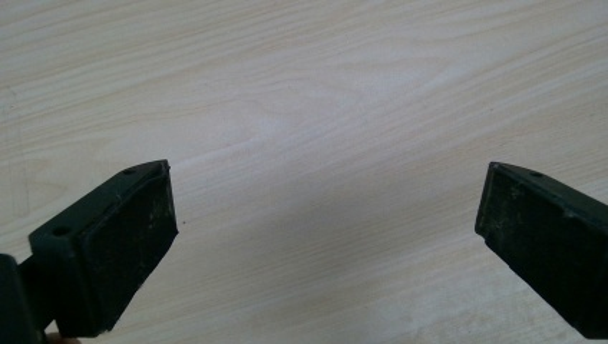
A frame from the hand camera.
Seen from the camera, the spot at pixel (201,318) lies at a depth of 16.1 cm.
The estimated depth of the spot at pixel (369,214) from the camera is 17.0 cm.
The z-distance from the camera to the spot at pixel (141,307) is 16.4 cm.
